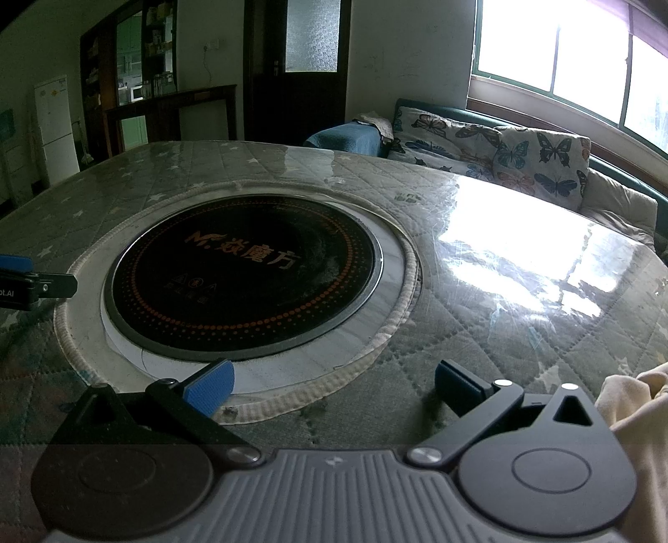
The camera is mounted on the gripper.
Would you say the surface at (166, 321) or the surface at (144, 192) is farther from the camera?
surface at (144, 192)
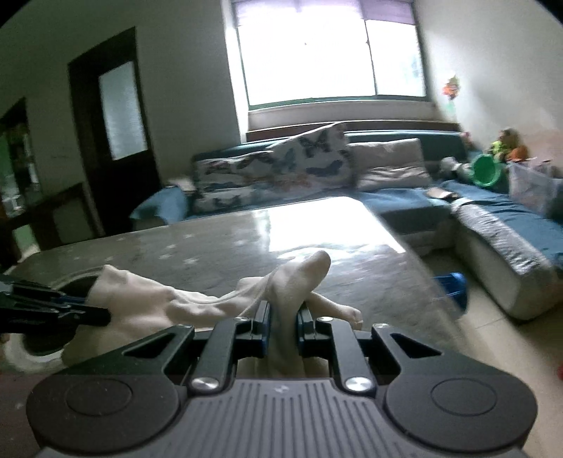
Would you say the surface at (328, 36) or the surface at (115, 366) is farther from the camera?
surface at (328, 36)
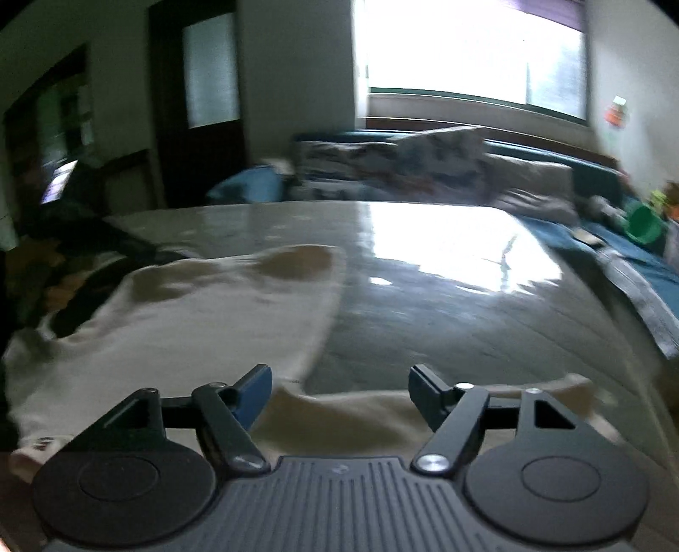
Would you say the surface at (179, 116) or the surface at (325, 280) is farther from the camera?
surface at (179, 116)
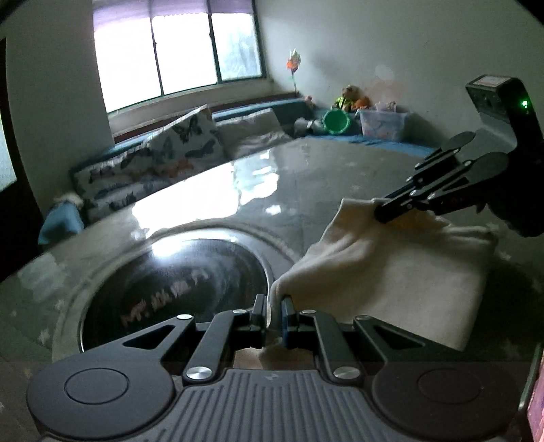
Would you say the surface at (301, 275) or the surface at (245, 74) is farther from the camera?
surface at (245, 74)
